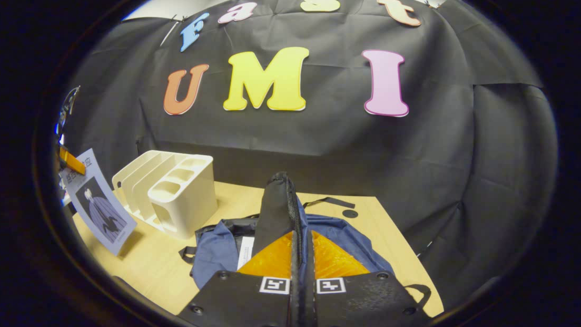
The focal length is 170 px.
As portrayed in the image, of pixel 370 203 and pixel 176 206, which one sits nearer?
pixel 176 206

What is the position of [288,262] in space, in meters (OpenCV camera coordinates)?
(-0.002, 0.067, 0.088)

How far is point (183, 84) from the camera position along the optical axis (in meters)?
0.711

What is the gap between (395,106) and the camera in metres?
0.470

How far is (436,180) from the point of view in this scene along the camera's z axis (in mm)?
514

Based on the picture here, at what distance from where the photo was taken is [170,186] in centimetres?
40.2

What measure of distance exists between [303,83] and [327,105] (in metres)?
0.134

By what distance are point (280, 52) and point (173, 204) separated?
70.3 cm

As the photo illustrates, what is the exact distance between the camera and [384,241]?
388 millimetres

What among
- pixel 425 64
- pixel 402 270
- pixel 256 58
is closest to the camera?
pixel 402 270

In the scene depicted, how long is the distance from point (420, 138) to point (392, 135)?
0.401 feet

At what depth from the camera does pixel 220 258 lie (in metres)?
0.292

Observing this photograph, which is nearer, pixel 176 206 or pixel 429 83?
pixel 176 206

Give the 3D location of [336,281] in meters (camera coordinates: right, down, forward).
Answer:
(0.021, 0.063, 0.061)

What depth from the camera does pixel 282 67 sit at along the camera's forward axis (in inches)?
22.98

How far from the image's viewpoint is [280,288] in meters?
0.058

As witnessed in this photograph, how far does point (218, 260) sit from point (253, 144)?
499 mm

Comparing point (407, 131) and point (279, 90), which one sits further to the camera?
point (279, 90)

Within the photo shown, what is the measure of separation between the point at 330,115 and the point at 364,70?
0.236 meters

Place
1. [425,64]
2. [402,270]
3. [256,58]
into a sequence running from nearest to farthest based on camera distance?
[402,270] → [425,64] → [256,58]

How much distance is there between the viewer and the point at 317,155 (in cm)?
62.2

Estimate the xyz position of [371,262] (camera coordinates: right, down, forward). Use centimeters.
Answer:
(16.5, 23.0, 27.1)

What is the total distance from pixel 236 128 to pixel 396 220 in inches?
32.75
